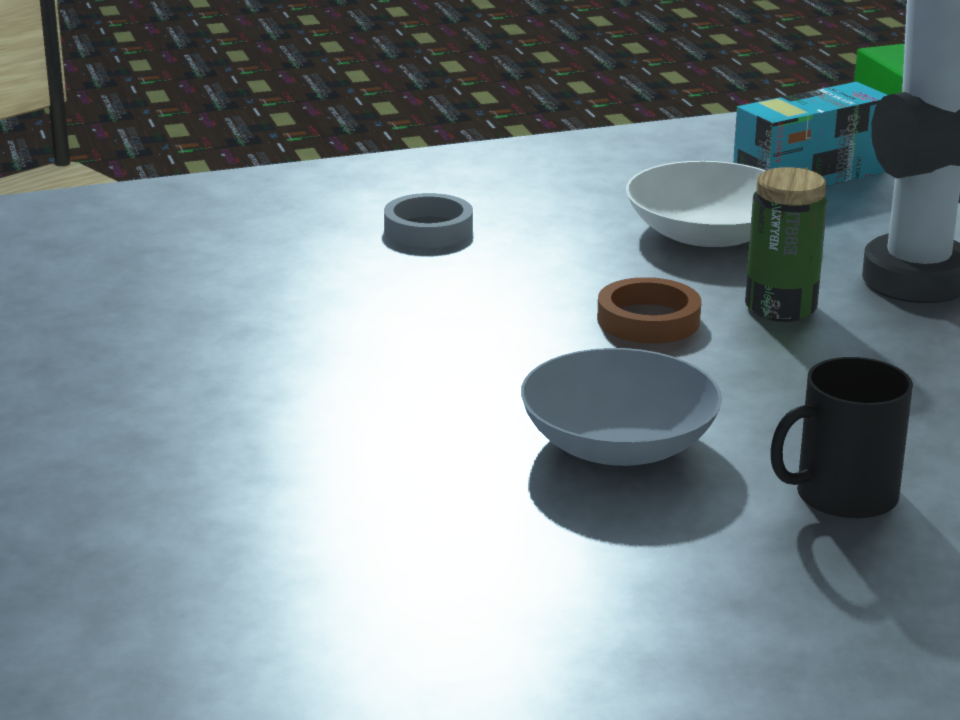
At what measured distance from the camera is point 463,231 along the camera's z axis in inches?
81.05

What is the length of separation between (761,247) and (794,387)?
0.544ft

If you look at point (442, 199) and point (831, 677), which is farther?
point (442, 199)

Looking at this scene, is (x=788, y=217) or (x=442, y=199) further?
(x=442, y=199)

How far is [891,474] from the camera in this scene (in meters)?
1.553

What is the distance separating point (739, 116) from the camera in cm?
217.9

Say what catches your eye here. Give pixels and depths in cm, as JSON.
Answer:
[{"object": "mug", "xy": [849, 437], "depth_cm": 152.9}]

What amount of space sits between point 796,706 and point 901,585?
184mm

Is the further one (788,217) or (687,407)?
(788,217)

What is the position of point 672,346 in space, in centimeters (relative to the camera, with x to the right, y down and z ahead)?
(18.5, -1.3, 183.9)

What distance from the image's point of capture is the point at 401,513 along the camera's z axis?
5.132ft

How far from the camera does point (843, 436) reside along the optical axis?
60.26 inches

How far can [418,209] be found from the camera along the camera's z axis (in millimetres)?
2118

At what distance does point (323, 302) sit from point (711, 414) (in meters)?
0.465

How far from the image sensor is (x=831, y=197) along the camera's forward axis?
7.153 feet

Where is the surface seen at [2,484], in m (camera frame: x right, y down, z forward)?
(-0.399, 0.104, 1.602)

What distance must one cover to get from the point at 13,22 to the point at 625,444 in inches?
81.18

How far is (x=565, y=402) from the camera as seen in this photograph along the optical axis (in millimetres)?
1703
